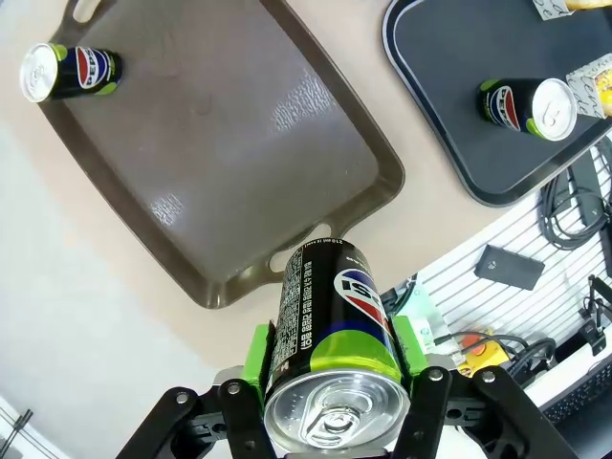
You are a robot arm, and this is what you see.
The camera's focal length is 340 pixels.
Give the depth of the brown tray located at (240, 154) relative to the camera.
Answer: 35.1 centimeters.
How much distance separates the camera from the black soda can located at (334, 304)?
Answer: 12.5 centimeters.
